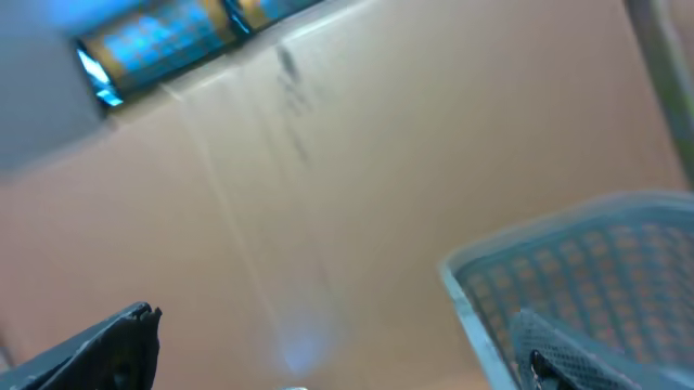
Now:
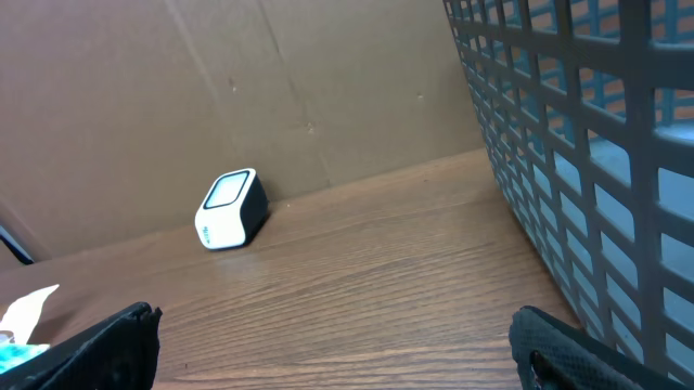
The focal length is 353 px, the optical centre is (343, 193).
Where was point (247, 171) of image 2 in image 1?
out of view
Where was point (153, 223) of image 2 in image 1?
out of view
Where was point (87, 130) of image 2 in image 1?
[165, 361]
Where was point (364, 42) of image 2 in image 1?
[402, 291]
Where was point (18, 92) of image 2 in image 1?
hidden
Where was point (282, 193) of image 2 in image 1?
out of view
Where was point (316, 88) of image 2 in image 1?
[364, 325]
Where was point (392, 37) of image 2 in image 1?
[423, 286]
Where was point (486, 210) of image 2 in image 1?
out of view
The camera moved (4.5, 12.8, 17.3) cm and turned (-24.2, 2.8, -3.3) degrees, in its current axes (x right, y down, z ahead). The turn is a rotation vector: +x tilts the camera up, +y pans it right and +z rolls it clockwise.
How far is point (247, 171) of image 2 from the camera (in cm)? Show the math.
Same point in image 1: out of view, so can't triangulate
Depth by eye: about 61.2 cm
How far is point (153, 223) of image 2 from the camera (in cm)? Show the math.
Same point in image 1: out of view, so can't triangulate
Depth by eye: about 77.5 cm
